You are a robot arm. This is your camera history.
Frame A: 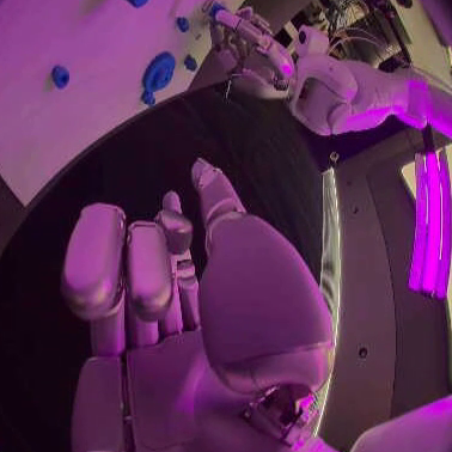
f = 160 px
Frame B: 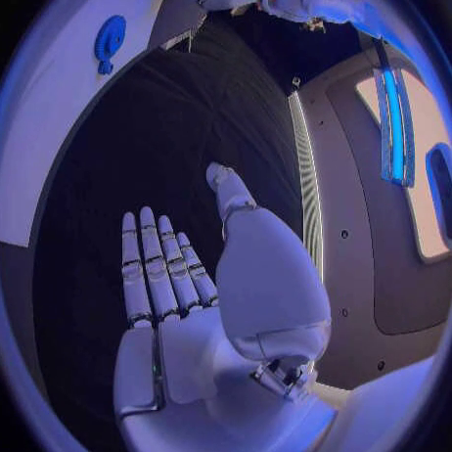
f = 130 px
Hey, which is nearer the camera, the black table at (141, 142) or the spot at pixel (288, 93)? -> Should be the black table at (141, 142).
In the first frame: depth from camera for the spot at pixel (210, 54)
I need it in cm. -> The camera is 28.6cm from the spot at pixel (210, 54).
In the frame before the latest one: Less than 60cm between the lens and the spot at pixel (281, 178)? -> no
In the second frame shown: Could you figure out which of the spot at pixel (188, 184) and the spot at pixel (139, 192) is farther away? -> Farther: the spot at pixel (188, 184)
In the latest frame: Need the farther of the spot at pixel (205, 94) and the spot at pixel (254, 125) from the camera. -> The spot at pixel (254, 125), I'd say.
